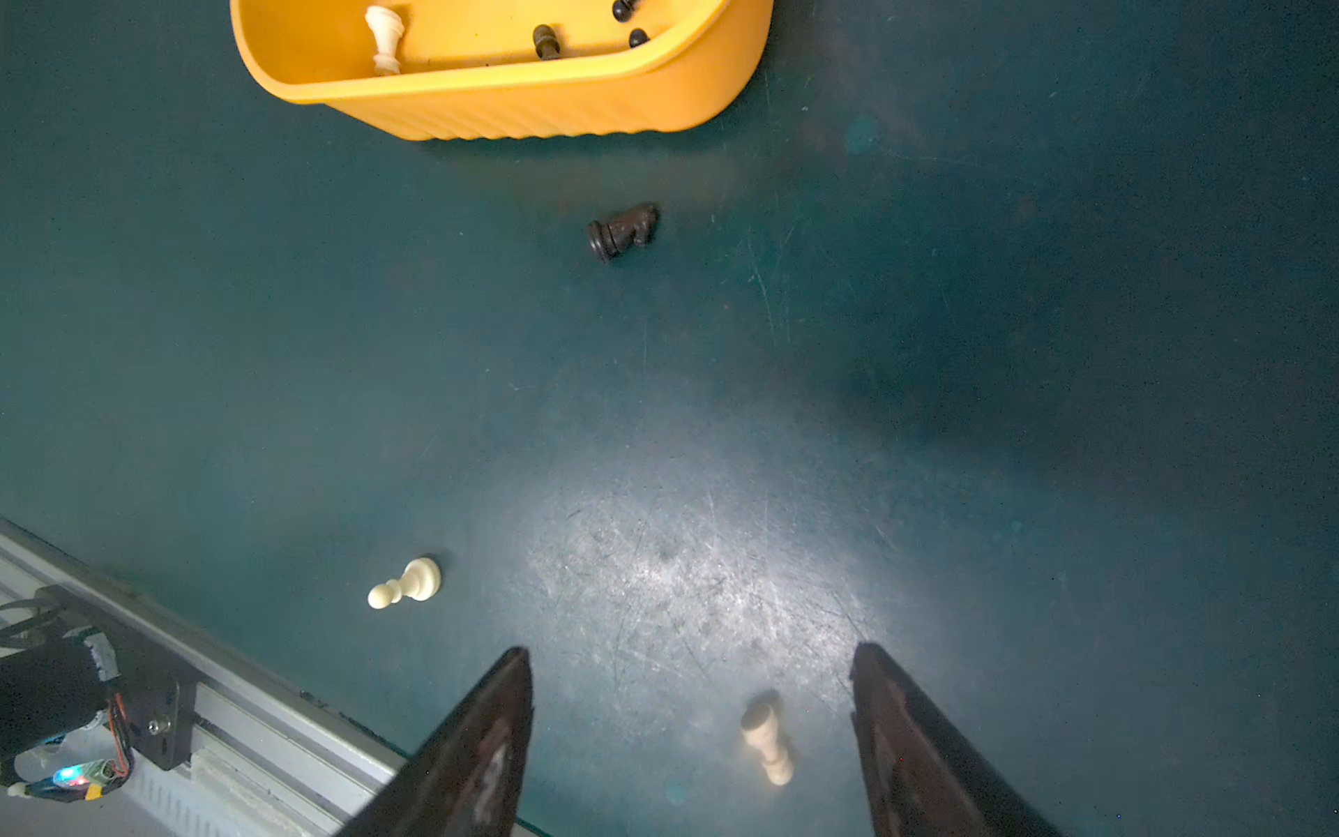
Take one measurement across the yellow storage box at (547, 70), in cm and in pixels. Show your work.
Real span: about 22.3 cm
Edge pixels: (249, 70), (754, 70)
Apparent span = 754 - 249 = 505 px
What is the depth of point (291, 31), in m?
0.23
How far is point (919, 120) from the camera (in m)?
0.19
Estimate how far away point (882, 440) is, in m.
0.19
